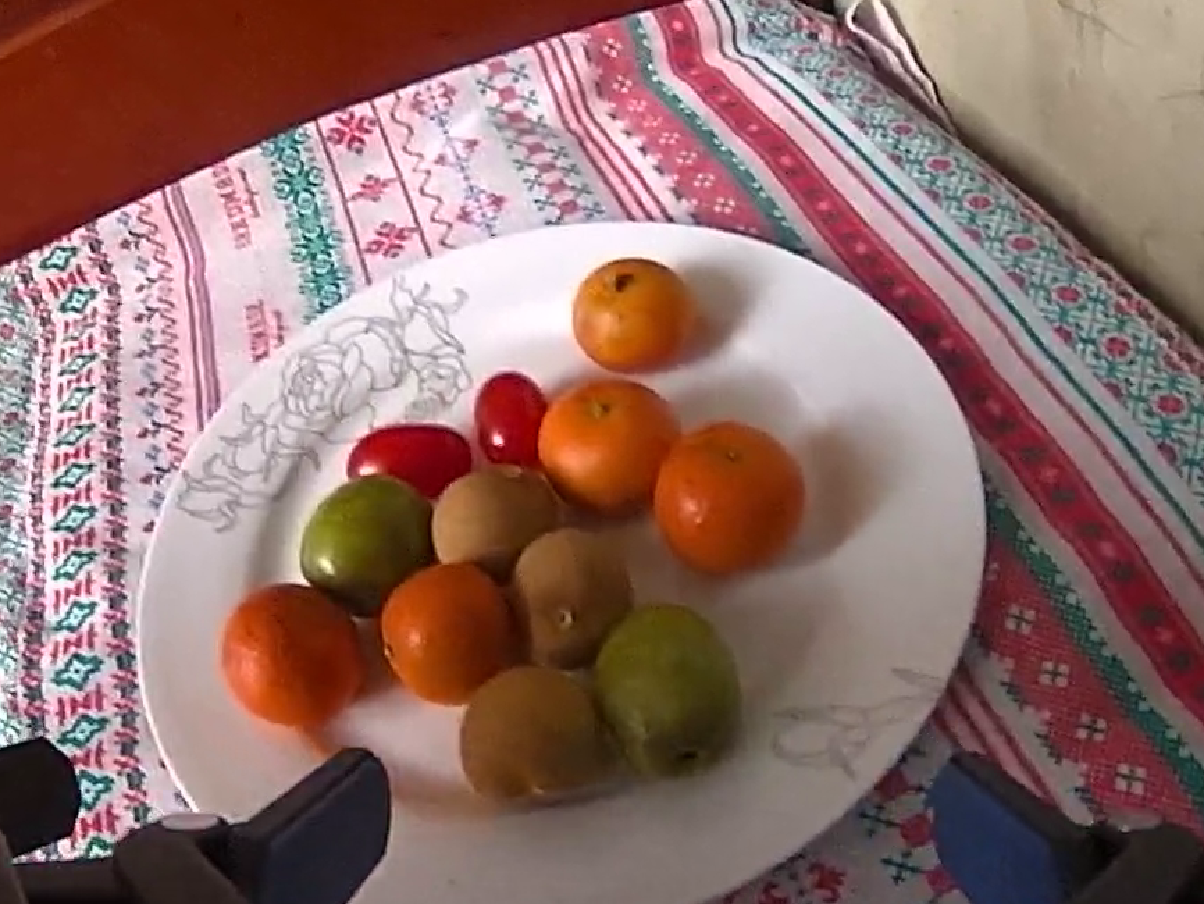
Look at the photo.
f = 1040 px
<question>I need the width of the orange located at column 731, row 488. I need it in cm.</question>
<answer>3.2 centimeters</answer>
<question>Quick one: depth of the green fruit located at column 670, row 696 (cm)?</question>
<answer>18.8 centimeters</answer>
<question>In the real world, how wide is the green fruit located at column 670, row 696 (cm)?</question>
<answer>2.7 centimeters</answer>
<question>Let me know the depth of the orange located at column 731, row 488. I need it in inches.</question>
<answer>8.5 inches</answer>
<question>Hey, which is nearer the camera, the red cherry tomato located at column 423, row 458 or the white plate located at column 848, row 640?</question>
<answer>The white plate</answer>
